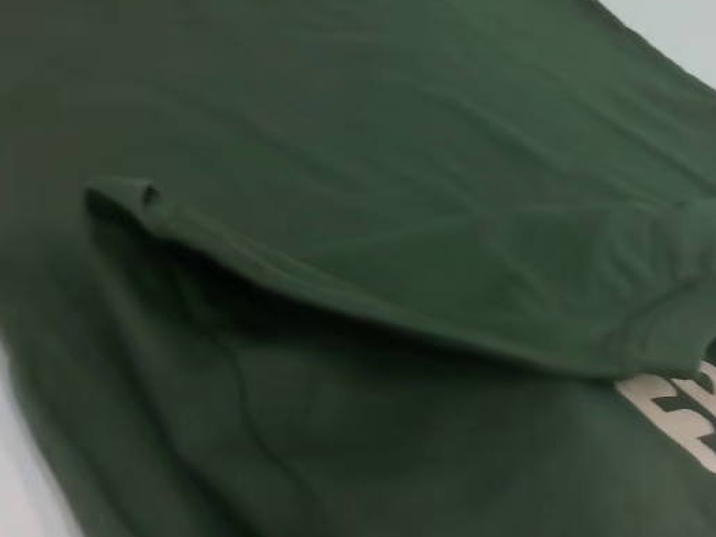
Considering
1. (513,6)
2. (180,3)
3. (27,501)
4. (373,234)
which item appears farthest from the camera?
(513,6)

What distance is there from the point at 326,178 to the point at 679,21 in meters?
0.46

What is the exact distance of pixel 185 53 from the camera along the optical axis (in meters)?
0.41

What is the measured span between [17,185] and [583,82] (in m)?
0.35

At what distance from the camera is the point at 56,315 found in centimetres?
26.0

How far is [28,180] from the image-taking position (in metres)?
0.30

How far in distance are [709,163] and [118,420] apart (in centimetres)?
37.8

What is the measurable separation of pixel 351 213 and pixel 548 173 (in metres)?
0.12

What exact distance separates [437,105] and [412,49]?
0.194ft

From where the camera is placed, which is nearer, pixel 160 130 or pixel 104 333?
pixel 104 333

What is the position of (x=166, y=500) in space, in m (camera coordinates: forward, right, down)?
(0.221, -0.051, 0.061)

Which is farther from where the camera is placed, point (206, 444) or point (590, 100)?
point (590, 100)

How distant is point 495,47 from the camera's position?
52.4cm

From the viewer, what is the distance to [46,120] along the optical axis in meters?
0.34

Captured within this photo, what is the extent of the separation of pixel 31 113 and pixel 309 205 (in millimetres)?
115

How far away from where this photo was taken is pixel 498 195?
0.39 meters

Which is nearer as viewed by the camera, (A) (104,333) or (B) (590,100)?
(A) (104,333)

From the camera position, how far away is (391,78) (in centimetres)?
45.0

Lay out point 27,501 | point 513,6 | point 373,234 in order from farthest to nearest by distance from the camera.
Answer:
point 513,6, point 373,234, point 27,501

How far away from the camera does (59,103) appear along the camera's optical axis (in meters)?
0.35

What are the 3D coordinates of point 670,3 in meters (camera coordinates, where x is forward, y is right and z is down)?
(0.729, 0.261, -0.221)

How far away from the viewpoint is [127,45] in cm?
40.1

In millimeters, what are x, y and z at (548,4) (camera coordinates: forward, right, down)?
(612, 134, -186)
